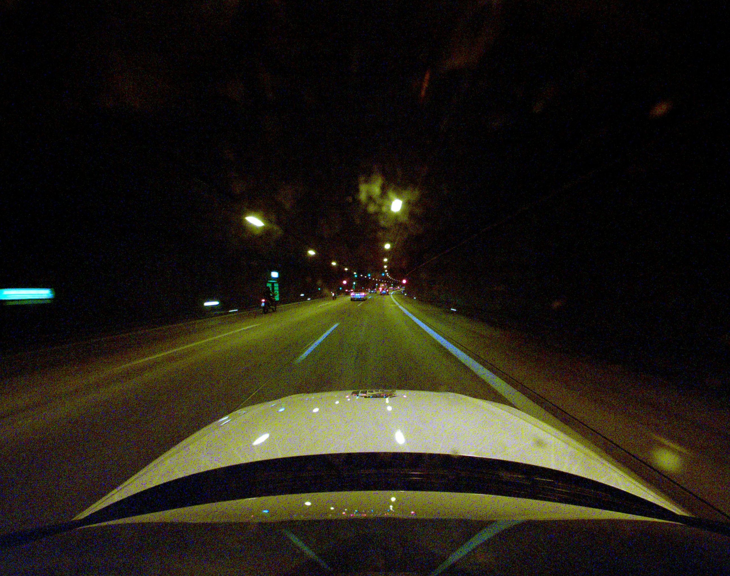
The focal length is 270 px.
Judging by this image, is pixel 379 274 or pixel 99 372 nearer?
pixel 99 372

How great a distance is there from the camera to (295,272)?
3485 centimetres

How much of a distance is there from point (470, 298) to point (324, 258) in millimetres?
17766

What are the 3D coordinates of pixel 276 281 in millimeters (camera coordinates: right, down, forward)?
(-9713, -554, 28392)

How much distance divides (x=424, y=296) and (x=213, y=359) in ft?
97.5

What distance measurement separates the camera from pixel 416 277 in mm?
41248

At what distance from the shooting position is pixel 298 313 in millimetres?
16802

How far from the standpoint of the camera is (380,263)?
3980cm

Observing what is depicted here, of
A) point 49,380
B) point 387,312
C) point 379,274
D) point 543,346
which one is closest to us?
point 49,380

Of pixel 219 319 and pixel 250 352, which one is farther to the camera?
pixel 219 319

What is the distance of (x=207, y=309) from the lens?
16.8 metres

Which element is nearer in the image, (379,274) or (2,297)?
(2,297)

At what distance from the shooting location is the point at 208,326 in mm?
11579

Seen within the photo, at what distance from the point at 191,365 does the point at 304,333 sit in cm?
406

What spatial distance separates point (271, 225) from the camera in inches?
567

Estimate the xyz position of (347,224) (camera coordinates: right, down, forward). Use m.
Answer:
(-1.23, -3.41, 15.15)

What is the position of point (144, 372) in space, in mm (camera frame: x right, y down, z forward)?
(-4257, 1607, 5161)

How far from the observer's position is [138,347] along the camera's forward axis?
748cm

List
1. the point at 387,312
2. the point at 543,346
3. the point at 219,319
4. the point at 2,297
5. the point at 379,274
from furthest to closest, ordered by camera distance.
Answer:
1. the point at 379,274
2. the point at 387,312
3. the point at 219,319
4. the point at 2,297
5. the point at 543,346

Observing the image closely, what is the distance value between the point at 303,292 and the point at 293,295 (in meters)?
4.20

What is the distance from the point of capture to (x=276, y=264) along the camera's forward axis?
2866cm

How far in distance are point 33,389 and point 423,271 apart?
103 ft

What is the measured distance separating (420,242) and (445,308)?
6.63 m
